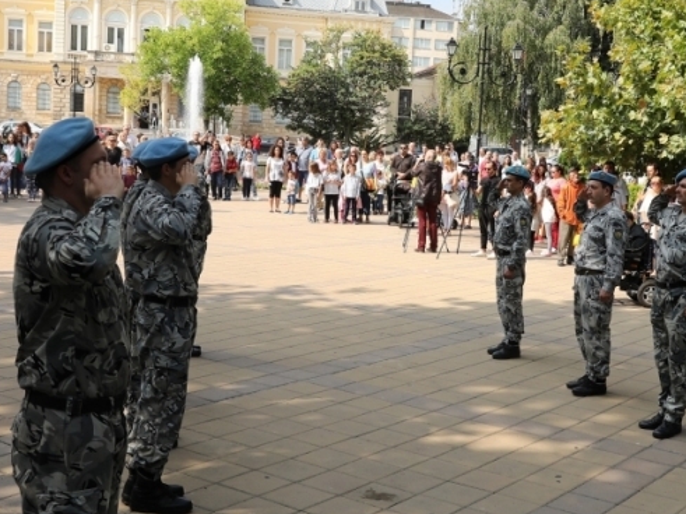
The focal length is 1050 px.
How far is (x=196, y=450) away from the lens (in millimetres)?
6835

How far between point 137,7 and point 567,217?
68287 mm

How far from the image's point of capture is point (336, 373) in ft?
29.7

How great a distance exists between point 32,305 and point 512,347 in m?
6.86

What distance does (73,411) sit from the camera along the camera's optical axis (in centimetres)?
372

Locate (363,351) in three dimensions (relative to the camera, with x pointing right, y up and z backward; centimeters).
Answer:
(21, -90, -1001)

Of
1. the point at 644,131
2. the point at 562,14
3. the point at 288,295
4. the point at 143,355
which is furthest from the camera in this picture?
the point at 562,14

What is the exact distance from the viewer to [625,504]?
6000 mm

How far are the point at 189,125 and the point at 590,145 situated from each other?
180 feet

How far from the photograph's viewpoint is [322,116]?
5757 centimetres

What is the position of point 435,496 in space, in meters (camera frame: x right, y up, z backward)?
(0.54, -1.39, -6.08)

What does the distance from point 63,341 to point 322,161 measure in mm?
22130

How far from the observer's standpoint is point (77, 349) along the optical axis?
3.72m

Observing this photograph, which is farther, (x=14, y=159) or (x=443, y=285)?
(x=14, y=159)

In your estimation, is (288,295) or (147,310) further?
(288,295)

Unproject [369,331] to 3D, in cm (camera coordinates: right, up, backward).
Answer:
(29, -78, -1101)

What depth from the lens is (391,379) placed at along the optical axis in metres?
8.91

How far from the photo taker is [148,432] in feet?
18.9

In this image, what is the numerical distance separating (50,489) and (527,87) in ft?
121

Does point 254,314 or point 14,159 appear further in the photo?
point 14,159

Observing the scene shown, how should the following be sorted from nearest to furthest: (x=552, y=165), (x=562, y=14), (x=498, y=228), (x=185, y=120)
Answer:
(x=498, y=228) → (x=552, y=165) → (x=562, y=14) → (x=185, y=120)

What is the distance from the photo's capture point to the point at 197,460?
21.8 feet

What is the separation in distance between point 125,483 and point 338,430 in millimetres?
1870
